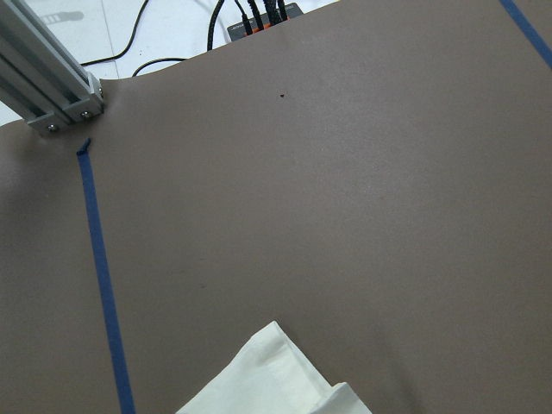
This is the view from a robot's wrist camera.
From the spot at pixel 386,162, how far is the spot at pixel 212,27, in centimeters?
About 23.2 cm
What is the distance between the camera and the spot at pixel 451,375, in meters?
About 0.257 m
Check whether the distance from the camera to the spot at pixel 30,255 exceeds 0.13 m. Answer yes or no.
Yes
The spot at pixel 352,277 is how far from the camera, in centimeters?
About 28.8 cm
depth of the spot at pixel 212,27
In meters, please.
About 0.407 m
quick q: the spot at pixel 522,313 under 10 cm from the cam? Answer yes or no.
No
